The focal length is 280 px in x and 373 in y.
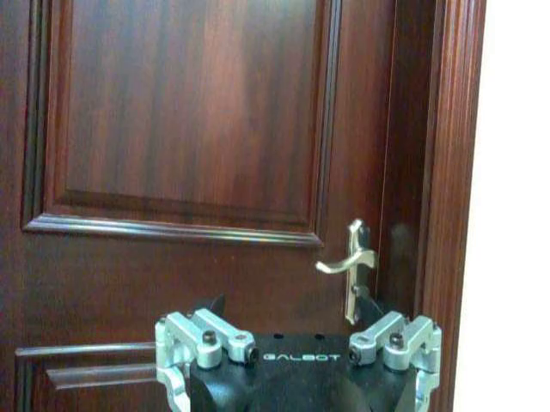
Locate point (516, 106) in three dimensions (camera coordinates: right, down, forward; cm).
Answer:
(43.2, -14.0, 50.3)

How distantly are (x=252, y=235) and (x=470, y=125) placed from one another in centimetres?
37.1

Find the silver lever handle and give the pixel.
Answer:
(351, 263)

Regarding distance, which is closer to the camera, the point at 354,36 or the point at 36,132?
the point at 36,132

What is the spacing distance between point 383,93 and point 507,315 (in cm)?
38.4

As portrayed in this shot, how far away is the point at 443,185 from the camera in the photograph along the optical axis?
43.7 centimetres

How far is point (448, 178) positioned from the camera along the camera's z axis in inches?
17.20

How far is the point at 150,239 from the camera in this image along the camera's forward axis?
0.421 metres

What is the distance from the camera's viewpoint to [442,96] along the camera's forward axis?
0.438 m

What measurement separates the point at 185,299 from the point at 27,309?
8.04 inches

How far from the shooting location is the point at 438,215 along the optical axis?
17.17 inches

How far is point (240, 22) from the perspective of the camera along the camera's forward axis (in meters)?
0.447

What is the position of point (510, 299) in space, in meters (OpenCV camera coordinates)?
(0.429, 0.124, 0.514)

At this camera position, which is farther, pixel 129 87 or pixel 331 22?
pixel 331 22

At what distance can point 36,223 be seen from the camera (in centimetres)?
37.6

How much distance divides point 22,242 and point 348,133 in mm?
510

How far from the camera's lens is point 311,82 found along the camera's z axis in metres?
0.488
